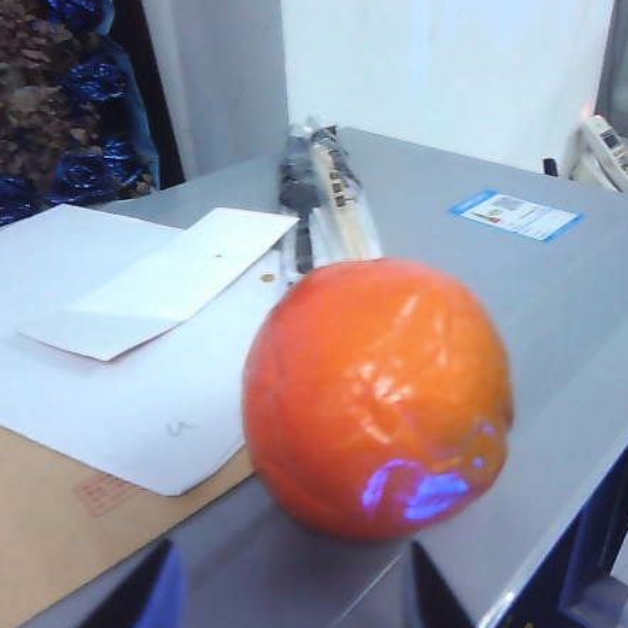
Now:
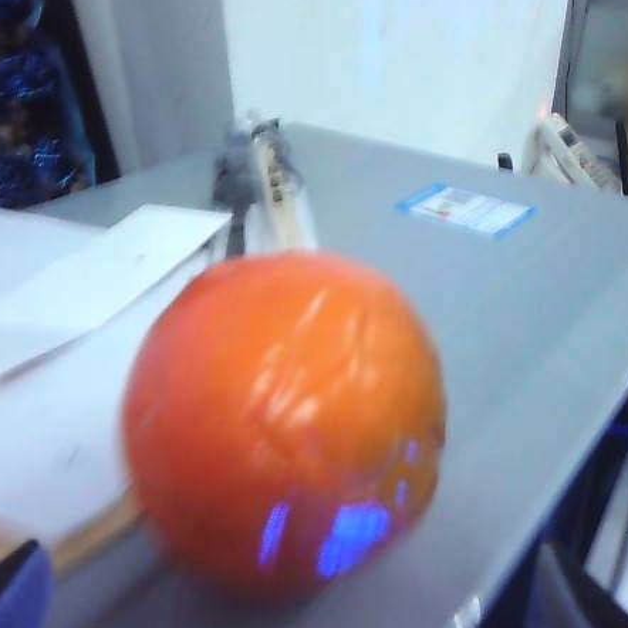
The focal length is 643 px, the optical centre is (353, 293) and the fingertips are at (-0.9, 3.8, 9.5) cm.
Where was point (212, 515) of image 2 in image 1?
[324, 475]
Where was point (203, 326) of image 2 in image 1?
[313, 321]
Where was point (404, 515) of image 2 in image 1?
[478, 483]
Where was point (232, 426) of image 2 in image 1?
[342, 406]
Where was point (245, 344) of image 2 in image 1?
[351, 338]
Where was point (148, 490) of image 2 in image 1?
[269, 455]
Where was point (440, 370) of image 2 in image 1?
[509, 364]
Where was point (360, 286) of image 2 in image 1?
[444, 290]
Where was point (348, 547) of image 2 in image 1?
[433, 506]
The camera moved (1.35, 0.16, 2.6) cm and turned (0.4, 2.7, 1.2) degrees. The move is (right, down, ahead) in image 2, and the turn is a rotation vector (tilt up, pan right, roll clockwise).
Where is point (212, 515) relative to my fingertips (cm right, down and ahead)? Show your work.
In image 1: (324, 475)
Lens distortion: small
With the camera's turn undone = (324, 475) rotated by (-0.4, -2.7, -1.2) degrees = (297, 481)
Disparity in x = 297 - 212 = 85 px
Pixels from centre = 297 - 353 = -56 px
Depth = (focal length · move right - pixels from centre · move ahead) / disparity = (643 · 1.35 - (-56) · 2.6) / 85 = (868.05 - (-145.6)) / 85 = 1013.65 / 85 = 11.9 cm
Right of the camera = (x - centre x) · depth / focal length = (212 - 353) · 11.9 / 643 = -2.6 cm
Down from the camera = (y - centre y) · depth / focal length = (515 - 293) · 11.9 / 643 = 4.1 cm
Offset = (right, down, depth) - fingertips = (-2.6, 4.1, 11.9) - (-0.9, 3.8, 9.5) = (-1.7, 0.3, 2.4) cm
Between the fingers? no
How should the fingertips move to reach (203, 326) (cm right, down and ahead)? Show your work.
In image 1: (313, 321)
Lens distortion: small
With the camera's turn undone = (313, 321) rotated by (-0.4, -2.7, -1.2) degrees = (283, 327)
Disparity in x = 283 - 203 = 80 px
Pixels from centre = 283 - 353 = -70 px
Depth = (focal length · move right - pixels from centre · move ahead) / disparity = (643 · 1.35 - (-70) · 2.6) / 80 = (868.05 - (-182)) / 80 = 1050.05 / 80 = 13.1 cm
Right of the camera = (x - centre x) · depth / focal length = (203 - 353) · 13.1 / 643 = -3.1 cm
Down from the camera = (y - centre y) · depth / focal length = (326 - 293) · 13.1 / 643 = 0.7 cm
Offset = (right, down, depth) - fingertips = (-3.1, 0.7, 13.1) - (-0.9, 3.8, 9.5) = (-2.2, -3.1, 3.6) cm
Between the fingers? no
